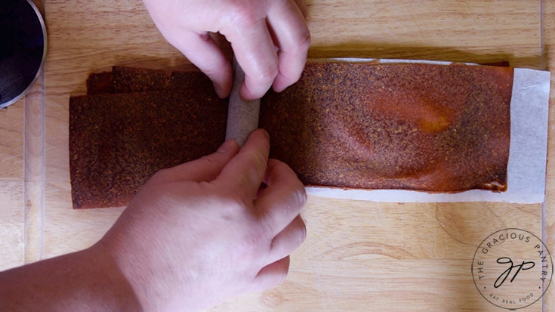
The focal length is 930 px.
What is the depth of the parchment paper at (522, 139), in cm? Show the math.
Edges: (226, 125), (548, 135)
Real size ≈ 18.0 cm
Apparent size = √((548 - 226)² + (135 - 125)²) = 322 px
Distance = focal length · real size / apparent size = 930 · 18.0 / 322 = 52.0 cm
